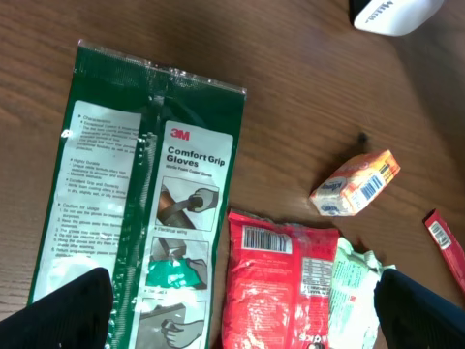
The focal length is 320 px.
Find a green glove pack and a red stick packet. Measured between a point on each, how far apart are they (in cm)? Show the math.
Green glove pack: pixel (152, 124), depth ~ 25.5 cm
Red stick packet: pixel (462, 269), depth ~ 37.6 cm
Difference across the image ~ 37.3 cm
Depth difference = 37.6 - 25.5 = 12.1 cm
Total distance = sqrt(difference across the image**2 + depth difference**2) = sqrt(37.3**2 + 12.1**2) = 39.2 cm
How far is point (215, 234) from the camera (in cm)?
26.9
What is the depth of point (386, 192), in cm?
35.8
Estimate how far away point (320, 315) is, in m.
0.273
